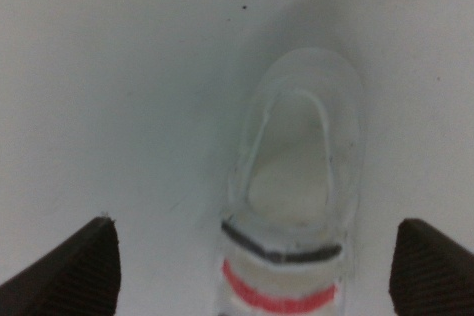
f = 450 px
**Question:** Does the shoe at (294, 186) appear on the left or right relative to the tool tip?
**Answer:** Right

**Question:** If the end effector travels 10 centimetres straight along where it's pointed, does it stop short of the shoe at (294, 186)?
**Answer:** Nope

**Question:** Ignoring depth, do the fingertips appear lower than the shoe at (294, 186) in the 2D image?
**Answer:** Yep

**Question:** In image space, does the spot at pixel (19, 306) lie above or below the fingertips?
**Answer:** Below

